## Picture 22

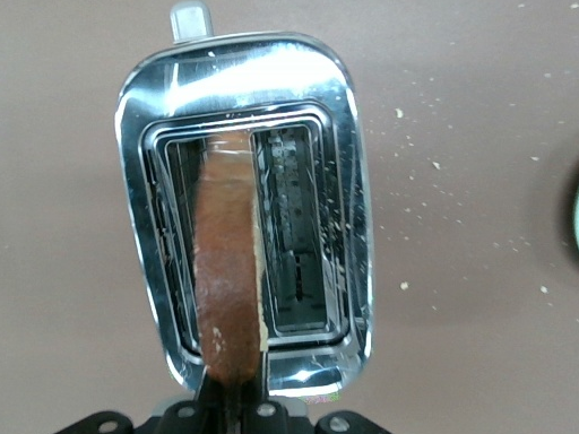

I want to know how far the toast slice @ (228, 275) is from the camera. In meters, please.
0.128 m.
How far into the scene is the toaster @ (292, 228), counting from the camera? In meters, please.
0.304 m.
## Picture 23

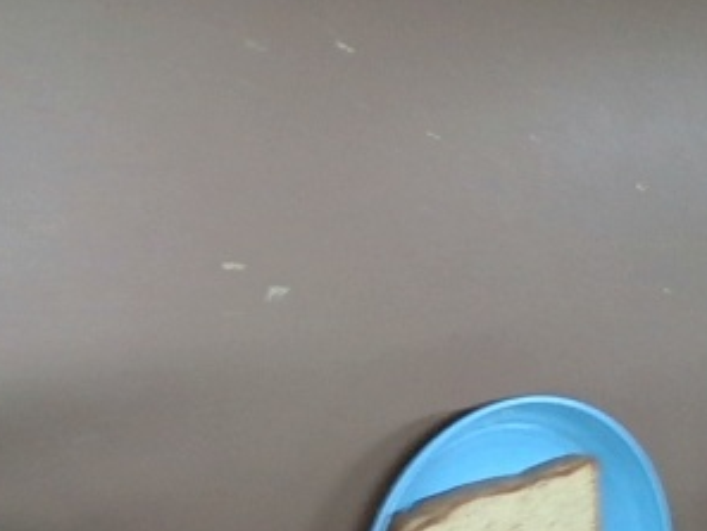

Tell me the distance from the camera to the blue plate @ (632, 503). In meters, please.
0.508 m.
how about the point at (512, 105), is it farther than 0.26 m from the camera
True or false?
True.
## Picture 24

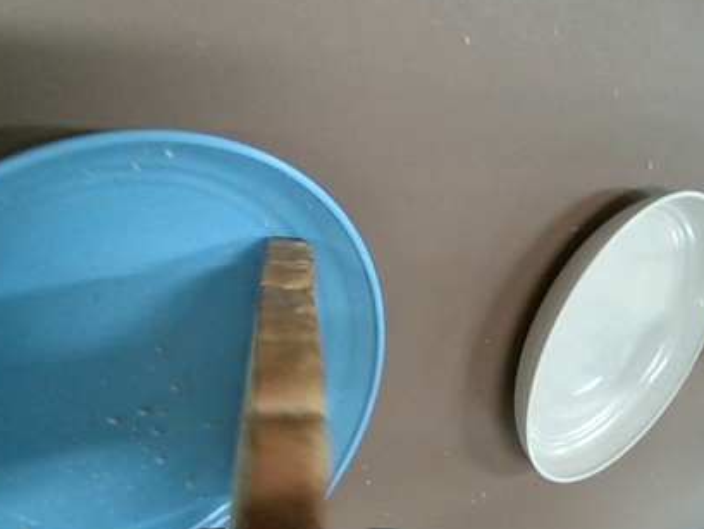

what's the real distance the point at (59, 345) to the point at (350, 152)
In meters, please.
0.130 m.
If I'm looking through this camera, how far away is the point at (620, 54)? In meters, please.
0.348 m.
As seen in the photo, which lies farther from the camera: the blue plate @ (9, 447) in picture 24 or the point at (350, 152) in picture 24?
The point at (350, 152) in picture 24.
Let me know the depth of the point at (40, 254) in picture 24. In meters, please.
0.201 m.
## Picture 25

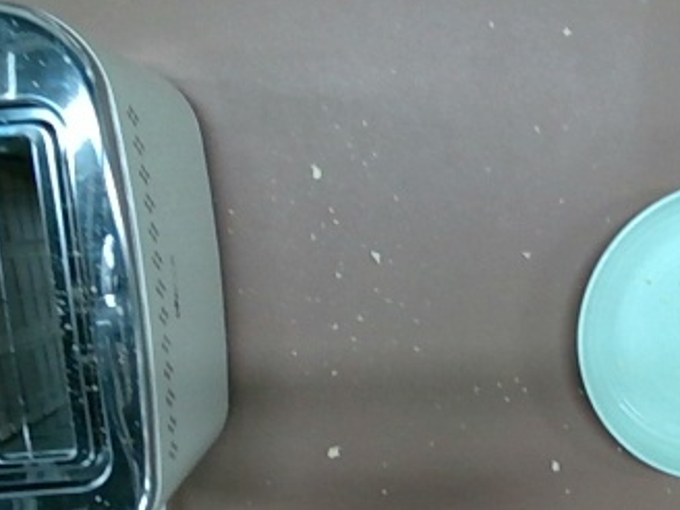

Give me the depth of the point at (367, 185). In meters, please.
0.526 m.
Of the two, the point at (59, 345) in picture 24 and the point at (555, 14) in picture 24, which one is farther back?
The point at (555, 14) in picture 24.
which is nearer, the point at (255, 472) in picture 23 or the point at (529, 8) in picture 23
The point at (255, 472) in picture 23.
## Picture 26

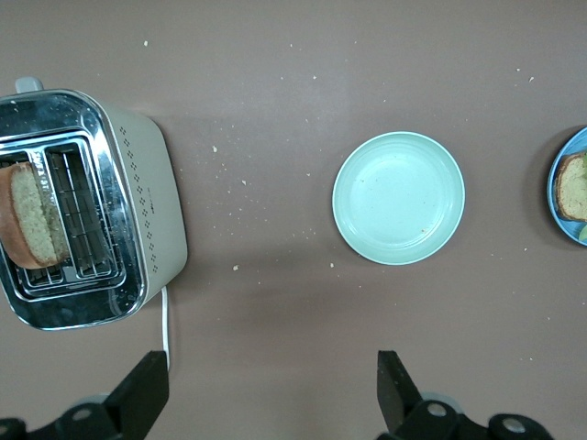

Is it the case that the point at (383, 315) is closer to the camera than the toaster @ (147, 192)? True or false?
False.
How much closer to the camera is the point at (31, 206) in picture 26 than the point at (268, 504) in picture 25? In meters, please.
0.201 m.
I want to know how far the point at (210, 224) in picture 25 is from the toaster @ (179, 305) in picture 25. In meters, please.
0.098 m.
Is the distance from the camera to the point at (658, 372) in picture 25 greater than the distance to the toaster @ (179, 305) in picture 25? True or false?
True.
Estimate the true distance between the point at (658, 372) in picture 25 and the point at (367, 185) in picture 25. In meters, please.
0.229 m.
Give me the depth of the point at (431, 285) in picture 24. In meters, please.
0.325 m.
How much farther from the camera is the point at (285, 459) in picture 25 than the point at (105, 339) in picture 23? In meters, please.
0.148 m.
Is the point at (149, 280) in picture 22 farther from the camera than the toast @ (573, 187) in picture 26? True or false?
False.
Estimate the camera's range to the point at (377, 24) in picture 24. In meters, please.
0.256 m.
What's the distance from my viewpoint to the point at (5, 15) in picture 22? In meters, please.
0.402 m.
